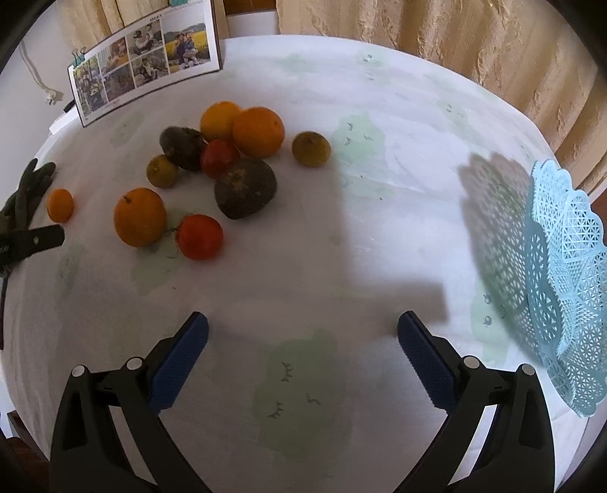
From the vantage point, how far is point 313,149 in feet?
0.47

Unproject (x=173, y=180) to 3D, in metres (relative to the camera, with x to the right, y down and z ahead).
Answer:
(-0.097, -0.052, 0.153)

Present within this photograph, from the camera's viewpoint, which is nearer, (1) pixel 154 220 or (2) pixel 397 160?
(1) pixel 154 220

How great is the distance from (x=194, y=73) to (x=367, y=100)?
25.6cm

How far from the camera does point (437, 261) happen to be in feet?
0.41

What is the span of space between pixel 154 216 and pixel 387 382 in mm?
164

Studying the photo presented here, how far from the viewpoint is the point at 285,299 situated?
0.394 feet

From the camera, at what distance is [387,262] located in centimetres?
12.7

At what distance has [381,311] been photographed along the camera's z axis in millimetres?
115

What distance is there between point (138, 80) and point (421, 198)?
0.42m

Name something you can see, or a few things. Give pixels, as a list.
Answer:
- light blue lattice basket [565,281]

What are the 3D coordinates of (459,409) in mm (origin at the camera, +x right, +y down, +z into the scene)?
(44, 45, 42)

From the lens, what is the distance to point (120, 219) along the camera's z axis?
11.3cm

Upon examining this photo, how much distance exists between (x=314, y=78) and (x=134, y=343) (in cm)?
30.8

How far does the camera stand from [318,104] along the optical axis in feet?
0.64

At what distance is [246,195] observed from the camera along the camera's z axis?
0.414ft

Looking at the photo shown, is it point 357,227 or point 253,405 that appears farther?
point 357,227

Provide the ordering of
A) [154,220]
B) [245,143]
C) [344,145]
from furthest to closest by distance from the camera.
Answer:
[344,145] → [245,143] → [154,220]
